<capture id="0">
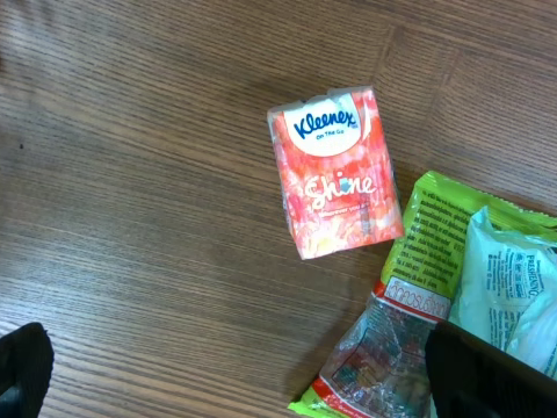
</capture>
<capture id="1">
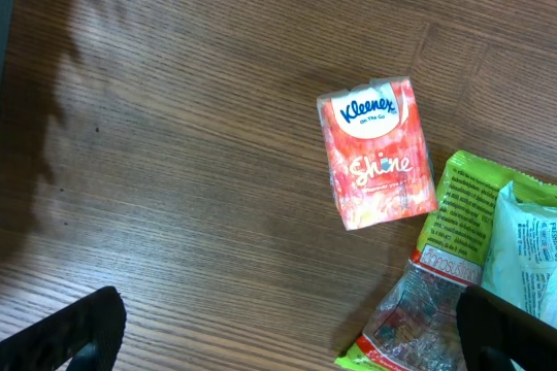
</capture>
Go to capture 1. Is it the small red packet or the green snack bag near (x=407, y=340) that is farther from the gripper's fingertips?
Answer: The green snack bag
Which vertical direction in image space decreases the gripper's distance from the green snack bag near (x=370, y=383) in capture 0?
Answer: Down
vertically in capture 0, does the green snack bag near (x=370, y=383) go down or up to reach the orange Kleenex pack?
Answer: Up
